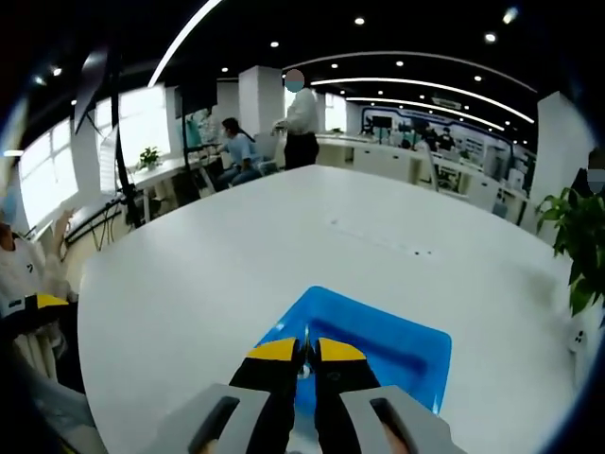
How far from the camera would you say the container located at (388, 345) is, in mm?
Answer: 188mm
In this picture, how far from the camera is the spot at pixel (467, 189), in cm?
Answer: 179.9cm
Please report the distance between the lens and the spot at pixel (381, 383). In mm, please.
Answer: 158mm
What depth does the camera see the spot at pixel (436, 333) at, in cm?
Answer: 15.2cm
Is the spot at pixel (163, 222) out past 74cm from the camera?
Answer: nope
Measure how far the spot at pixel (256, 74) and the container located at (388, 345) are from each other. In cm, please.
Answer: 429.2cm
